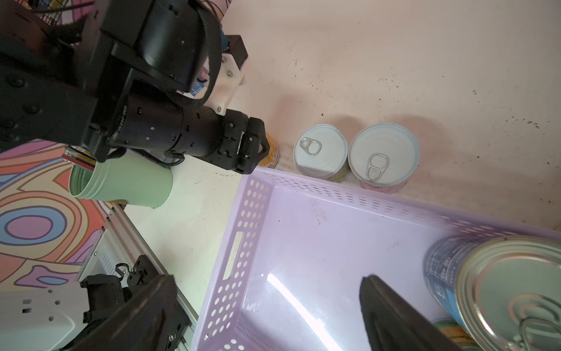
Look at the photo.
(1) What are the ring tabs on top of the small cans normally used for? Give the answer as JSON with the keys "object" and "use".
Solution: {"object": "ring tab", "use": "pulling the lid open by hand"}
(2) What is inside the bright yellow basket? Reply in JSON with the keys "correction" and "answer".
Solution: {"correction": "The basket is pale purple, not bright yellow.", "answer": "There is a large can at its right side."}
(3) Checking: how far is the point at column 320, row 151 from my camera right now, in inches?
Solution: 10.8
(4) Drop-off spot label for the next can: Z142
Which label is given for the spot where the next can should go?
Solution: Z142
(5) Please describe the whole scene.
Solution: A pale purple plastic basket sits on a light surface, with a large can at its right side and two smaller pull-tab cans standing just beyond its far edge. Black robot parts fill the upper left, and a light green container stands near a colourful swirling pattern on the left.
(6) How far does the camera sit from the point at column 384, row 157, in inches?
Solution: 9.3
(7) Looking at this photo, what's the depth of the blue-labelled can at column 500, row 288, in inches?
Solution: 5.4
